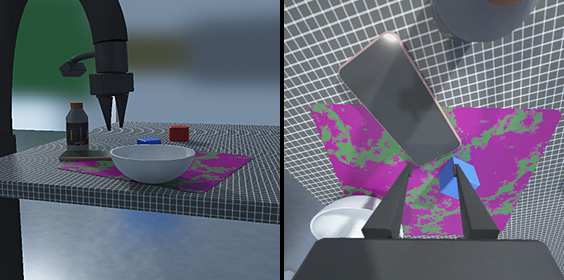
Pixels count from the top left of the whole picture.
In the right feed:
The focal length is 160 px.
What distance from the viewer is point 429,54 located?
159 mm

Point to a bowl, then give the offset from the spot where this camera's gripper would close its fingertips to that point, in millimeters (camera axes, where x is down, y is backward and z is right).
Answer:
[345, 217], offset (117, -142, -154)

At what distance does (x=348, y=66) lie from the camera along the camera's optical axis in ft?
0.53

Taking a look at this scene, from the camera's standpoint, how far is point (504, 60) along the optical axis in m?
0.16

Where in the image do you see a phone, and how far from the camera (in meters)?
[400,99], 0.176 meters

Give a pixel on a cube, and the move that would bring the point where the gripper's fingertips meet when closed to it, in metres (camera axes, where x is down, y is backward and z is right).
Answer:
(450, 181), offset (0.029, -0.044, 0.026)

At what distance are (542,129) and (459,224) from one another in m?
0.24

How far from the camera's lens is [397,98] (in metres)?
0.18

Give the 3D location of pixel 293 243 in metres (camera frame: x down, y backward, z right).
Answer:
(1.004, -1.616, -1.257)

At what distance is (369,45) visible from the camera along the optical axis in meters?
0.15

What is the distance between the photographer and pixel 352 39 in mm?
156

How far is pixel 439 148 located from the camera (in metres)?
0.21

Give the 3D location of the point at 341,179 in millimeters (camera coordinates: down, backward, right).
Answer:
(63, -259, -130)

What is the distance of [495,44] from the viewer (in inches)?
5.98

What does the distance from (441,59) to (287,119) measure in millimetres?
201

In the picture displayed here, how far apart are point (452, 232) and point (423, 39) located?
14.21 inches

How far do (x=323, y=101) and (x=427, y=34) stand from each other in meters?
0.14
